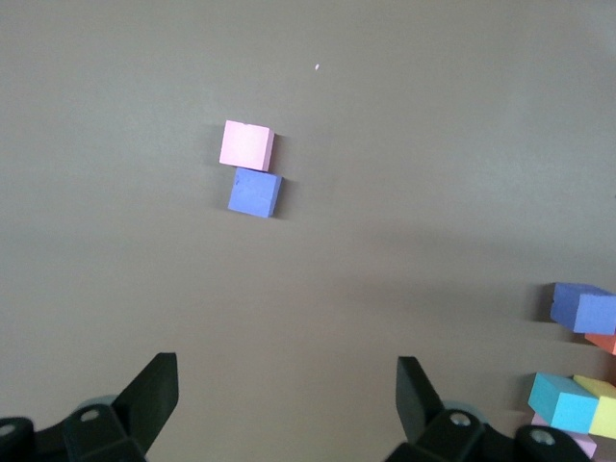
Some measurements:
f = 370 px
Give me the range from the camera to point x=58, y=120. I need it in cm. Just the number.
58.4

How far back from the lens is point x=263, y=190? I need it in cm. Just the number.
53.0

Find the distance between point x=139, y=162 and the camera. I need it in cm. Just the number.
58.9

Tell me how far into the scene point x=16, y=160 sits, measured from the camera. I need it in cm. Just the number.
59.5

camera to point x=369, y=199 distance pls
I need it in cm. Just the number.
58.6

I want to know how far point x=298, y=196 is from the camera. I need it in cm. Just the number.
58.8

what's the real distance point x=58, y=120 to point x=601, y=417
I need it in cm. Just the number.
95.6

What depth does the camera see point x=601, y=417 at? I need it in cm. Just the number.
56.3

